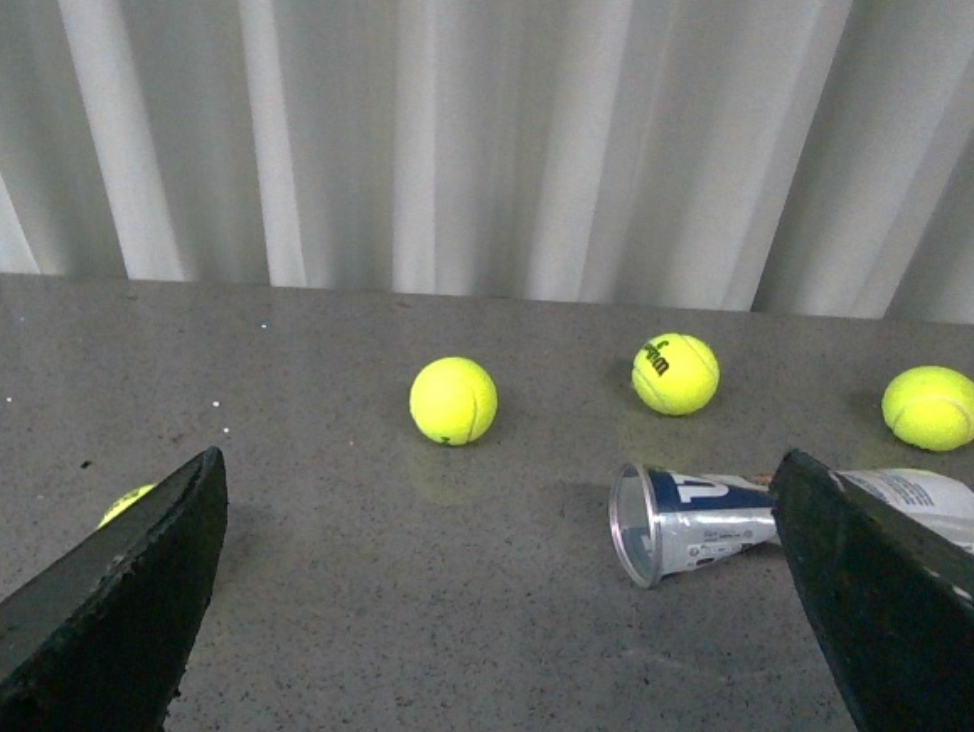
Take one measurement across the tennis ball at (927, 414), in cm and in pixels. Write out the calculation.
Actual size ≈ 6.7 cm
Edge pixels: (927, 366), (927, 449)
Apparent size = 449 - 366 = 83 px
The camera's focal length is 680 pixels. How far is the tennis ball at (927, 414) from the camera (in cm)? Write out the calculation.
Depth = focal length * actual size / apparent size = 680 * 6.7 / 83 = 54.9 cm
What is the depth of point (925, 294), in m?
0.735
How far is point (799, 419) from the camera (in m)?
0.583
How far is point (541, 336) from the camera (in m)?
0.683
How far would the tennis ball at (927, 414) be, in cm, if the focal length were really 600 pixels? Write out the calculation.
Depth = focal length * actual size / apparent size = 600 * 6.7 / 83 = 48.4 cm
